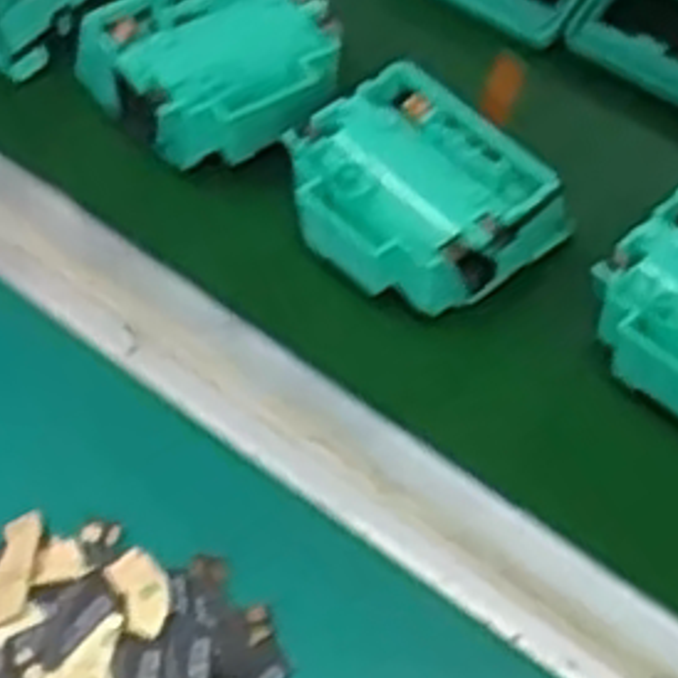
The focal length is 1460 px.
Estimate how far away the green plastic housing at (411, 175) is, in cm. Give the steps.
Endpoints: (312, 116), (517, 275)
True size ≈ 8.6 cm
Apparent size = √((517 − 312)² + (275 − 116)²) = 259 px
Distance from the camera = focal length × true size / apparent size = 1460 × 8.6 / 259 = 48.5 cm
